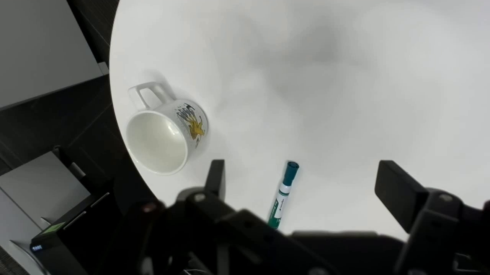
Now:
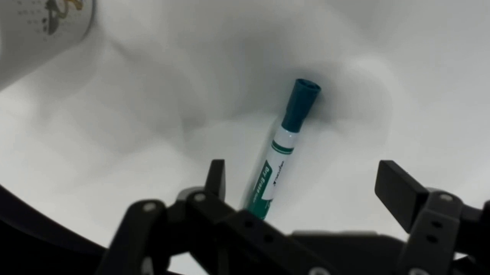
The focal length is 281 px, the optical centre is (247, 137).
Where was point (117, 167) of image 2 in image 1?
hidden
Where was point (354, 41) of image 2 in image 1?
[312, 148]
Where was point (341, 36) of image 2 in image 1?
[306, 146]
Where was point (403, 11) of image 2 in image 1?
[331, 138]
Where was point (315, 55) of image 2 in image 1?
[295, 153]
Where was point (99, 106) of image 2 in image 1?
[203, 167]
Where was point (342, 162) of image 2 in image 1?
[316, 203]
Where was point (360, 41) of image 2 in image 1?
[315, 148]
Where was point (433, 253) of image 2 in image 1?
on the gripper
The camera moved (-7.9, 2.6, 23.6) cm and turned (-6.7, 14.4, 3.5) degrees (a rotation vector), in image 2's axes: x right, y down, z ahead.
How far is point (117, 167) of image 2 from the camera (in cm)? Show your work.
In image 1: hidden, so can't triangulate
Estimated depth ≈ 23.6 cm
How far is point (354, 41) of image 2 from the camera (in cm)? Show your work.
In image 1: (312, 148)
Lens distortion: small
Without the rotation = (312, 148) rotated by (6.7, -14.4, -3.5) degrees = (240, 113)
Parallax in x = 240 − 354 = -114 px
Pixels from centre = 240 − 247 = -7 px
Depth = (focal length × move right − pixels from centre × move ahead) ÷ parallax = (281 × (-7.9) − (-7) × 23.6) ÷ (-114) = (-2219.9 − (-165.2)) ÷ (-114) = -2054.7 ÷ (-114) = 18.0 cm
